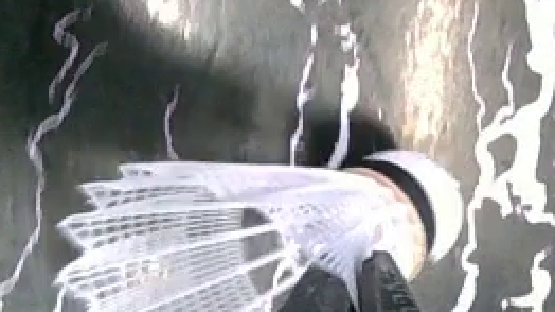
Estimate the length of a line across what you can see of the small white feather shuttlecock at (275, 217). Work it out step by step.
Real size ≈ 7.9 cm
Edge pixels: (86, 308), (411, 153)
Apparent size = √((411 - 86)² + (308 - 153)²) = 360 px
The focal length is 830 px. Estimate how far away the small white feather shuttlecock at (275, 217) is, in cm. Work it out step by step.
Depth = focal length · real size / apparent size = 830 · 7.9 / 360 = 18.2 cm
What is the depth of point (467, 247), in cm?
21.6
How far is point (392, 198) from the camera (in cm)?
17.9
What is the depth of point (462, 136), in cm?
20.0
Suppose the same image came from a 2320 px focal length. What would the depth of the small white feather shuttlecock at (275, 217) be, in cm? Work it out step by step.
Depth = focal length · real size / apparent size = 2320 · 7.9 / 360 = 50.9 cm
